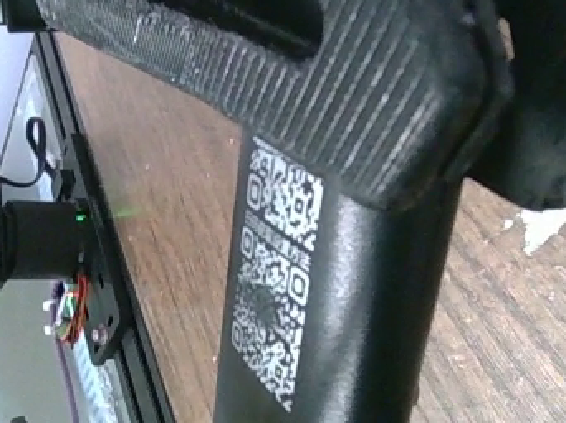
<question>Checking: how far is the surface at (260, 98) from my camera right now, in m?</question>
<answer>0.065 m from the camera.</answer>
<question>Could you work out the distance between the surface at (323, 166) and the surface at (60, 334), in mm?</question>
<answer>About 485 mm apart.</answer>
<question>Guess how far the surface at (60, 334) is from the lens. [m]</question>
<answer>I'd estimate 0.497 m.</answer>
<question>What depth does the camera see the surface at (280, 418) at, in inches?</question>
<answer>I'd estimate 3.3 in.</answer>
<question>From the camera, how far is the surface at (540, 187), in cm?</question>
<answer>6.4 cm or so.</answer>
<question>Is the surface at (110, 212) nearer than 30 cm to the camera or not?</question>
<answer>no</answer>
